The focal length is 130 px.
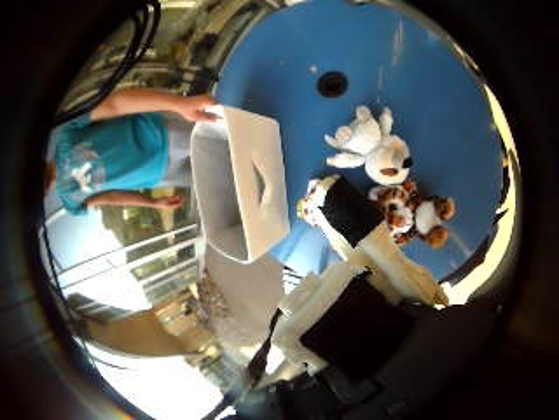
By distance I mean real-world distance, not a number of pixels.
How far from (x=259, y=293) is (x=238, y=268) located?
578 mm

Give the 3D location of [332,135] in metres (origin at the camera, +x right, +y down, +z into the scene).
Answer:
(0.116, -0.152, 0.253)

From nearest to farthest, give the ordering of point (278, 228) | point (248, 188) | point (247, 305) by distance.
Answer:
point (248, 188) → point (278, 228) → point (247, 305)

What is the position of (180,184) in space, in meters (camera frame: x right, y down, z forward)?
(-0.533, -0.116, 0.611)

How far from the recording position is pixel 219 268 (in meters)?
2.831

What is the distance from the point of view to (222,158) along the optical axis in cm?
39.3

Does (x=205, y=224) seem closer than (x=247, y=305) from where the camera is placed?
Yes

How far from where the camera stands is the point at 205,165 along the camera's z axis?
1.194 ft

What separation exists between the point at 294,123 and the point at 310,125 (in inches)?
1.71

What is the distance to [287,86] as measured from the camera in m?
0.275

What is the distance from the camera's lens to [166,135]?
361 millimetres

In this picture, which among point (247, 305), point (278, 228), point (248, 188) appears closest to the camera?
point (248, 188)

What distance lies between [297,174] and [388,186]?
207 millimetres

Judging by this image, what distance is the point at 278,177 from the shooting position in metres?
0.330

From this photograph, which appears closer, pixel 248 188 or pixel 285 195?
pixel 248 188

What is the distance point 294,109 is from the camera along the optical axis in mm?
286

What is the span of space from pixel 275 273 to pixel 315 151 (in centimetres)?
173.0

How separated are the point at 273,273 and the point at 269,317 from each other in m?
1.332

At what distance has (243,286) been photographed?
2310 mm

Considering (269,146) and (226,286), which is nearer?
(269,146)

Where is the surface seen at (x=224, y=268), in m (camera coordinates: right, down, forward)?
(-1.201, 1.376, 2.625)

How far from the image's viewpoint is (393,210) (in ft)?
0.585

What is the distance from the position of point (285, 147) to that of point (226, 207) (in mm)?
269
